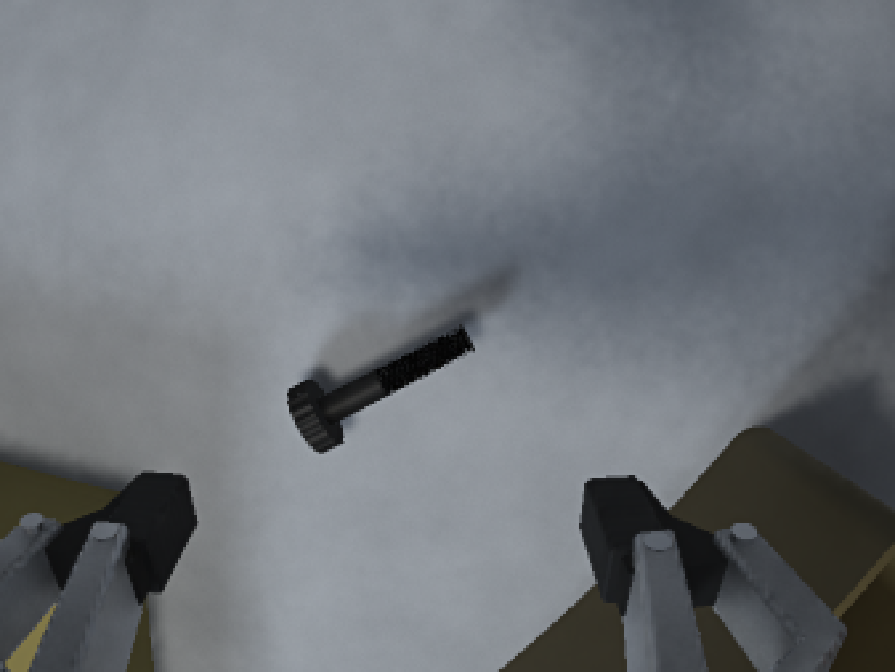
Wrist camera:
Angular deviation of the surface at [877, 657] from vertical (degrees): 0°
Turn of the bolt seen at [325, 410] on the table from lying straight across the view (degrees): 28°
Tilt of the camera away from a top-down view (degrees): 10°
